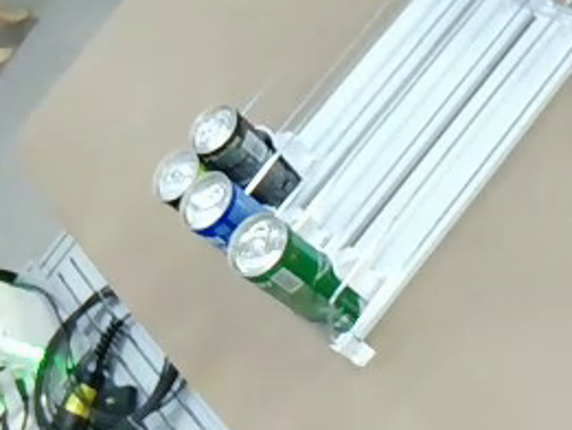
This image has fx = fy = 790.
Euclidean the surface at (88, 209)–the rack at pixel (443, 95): 469 mm
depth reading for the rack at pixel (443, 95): 737 mm
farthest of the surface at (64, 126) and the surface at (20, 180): the surface at (20, 180)
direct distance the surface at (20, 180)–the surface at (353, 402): 2376 mm
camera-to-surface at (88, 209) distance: 970 mm
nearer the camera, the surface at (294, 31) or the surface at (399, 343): the surface at (399, 343)
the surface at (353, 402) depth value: 651 mm
